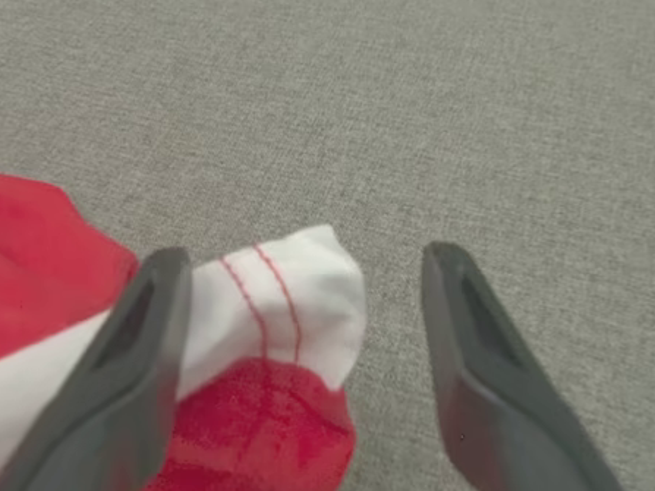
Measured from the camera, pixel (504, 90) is 22.9cm away.
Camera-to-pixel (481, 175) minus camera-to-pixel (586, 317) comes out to 3.0cm.
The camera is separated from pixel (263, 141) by 21.7cm.
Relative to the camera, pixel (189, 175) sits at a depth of 21.0cm.
